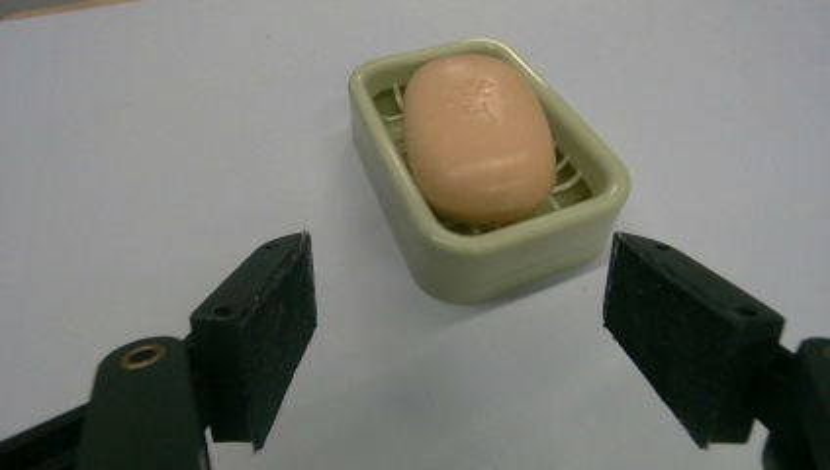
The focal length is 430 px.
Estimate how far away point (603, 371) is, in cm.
14.4
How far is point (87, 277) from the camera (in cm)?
17.0
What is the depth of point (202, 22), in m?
0.292
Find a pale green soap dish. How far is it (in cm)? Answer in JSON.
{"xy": [470, 263], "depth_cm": 14.2}
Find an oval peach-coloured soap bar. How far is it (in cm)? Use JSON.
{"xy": [476, 132], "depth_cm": 15.4}
